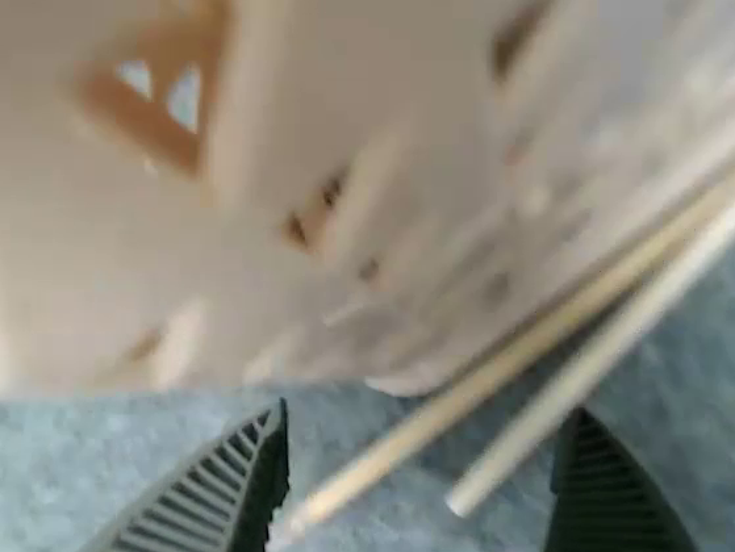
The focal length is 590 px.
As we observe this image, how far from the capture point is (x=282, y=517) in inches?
5.65

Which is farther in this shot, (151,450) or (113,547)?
(151,450)

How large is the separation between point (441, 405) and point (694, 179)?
0.07 metres

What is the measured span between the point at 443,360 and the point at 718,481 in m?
0.06

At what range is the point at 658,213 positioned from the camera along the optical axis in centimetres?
12.5

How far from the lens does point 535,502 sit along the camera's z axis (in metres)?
0.13

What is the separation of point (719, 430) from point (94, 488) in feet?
0.49

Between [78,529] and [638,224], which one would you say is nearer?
[638,224]

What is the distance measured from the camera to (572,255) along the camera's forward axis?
0.12m

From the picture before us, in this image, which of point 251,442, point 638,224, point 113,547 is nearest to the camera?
point 113,547

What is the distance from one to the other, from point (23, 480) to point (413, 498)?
4.29 inches

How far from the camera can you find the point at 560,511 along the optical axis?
0.283ft

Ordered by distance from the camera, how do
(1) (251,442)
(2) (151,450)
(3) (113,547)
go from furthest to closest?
(2) (151,450)
(1) (251,442)
(3) (113,547)

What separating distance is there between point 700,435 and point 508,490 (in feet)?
0.13

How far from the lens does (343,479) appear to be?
0.456ft

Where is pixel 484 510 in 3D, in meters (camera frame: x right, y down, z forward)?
(0.026, 0.052, 0.133)

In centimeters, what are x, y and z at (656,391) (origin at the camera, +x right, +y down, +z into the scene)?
(6.0, 2.4, 12.6)

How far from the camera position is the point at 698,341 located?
12.5 cm

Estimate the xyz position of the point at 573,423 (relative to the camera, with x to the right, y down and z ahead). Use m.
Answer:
(0.036, 0.026, 0.106)

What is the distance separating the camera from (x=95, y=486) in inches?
6.11

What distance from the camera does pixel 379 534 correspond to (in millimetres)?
138

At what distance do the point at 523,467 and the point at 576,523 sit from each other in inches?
1.90

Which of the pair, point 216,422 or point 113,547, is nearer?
point 113,547
